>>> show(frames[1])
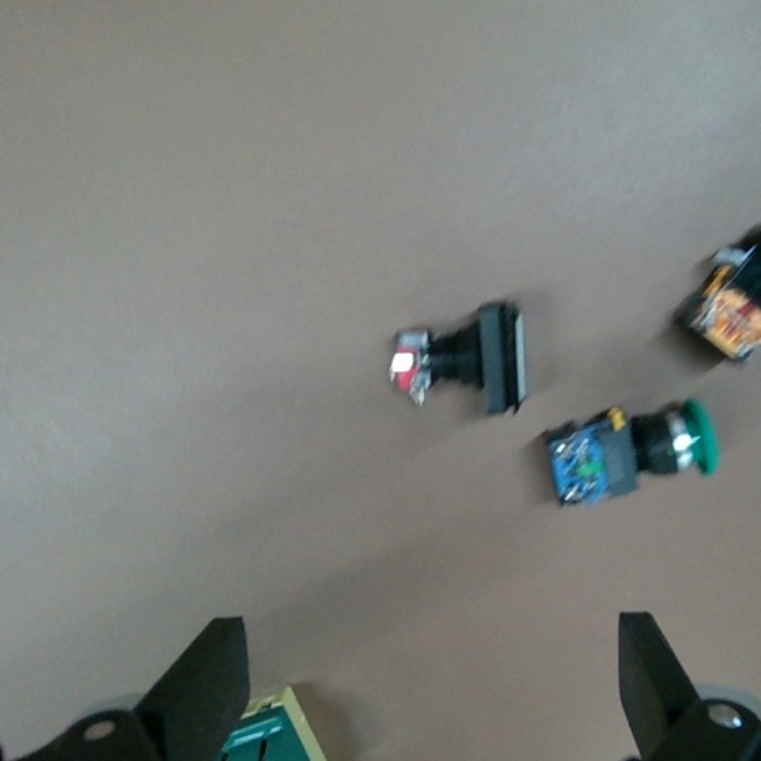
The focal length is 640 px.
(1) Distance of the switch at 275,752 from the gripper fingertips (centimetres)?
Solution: 21.1 centimeters
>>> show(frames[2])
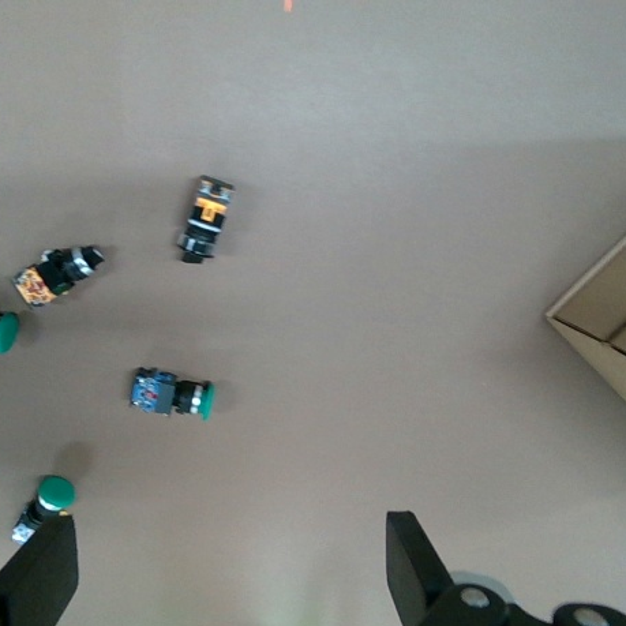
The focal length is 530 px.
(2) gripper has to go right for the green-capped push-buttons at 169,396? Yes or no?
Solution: no
